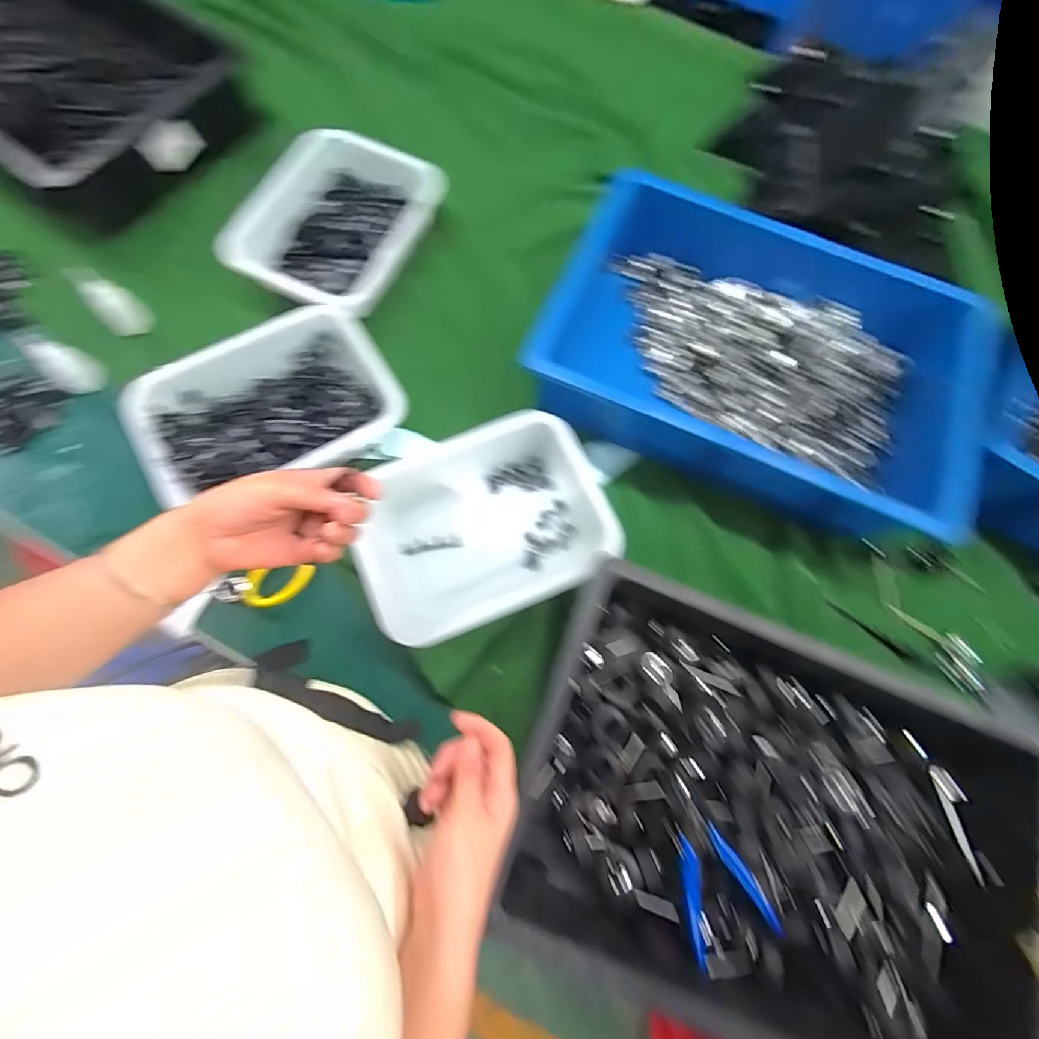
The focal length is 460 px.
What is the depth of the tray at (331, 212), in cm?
60.0
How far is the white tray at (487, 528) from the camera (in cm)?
49.8
